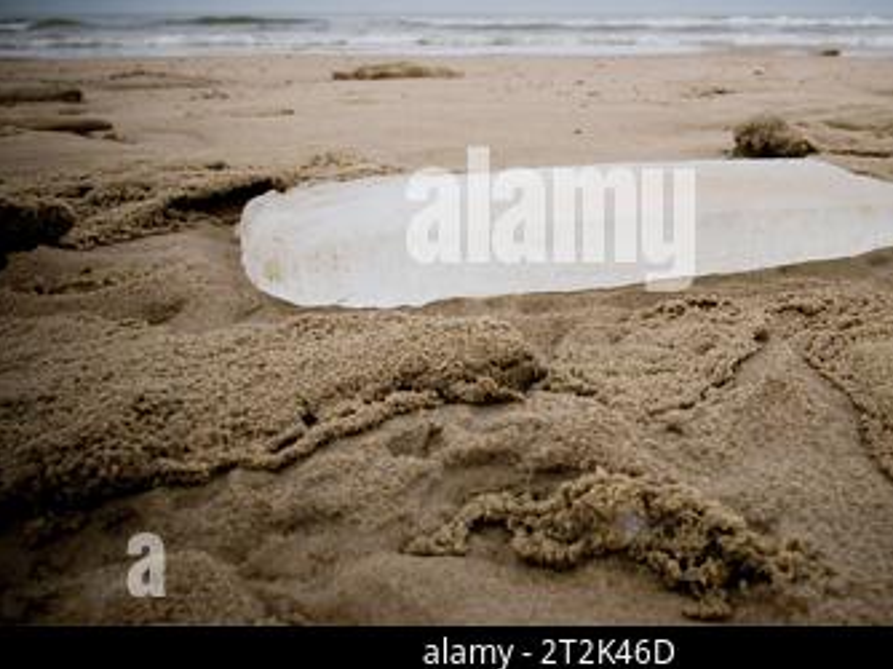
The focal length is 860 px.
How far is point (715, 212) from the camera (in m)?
0.553
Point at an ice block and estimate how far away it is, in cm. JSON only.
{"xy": [565, 228], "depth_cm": 52.7}
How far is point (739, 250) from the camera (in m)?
0.549
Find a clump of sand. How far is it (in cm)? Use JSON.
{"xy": [634, 536], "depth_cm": 32.5}
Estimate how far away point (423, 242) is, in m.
0.515
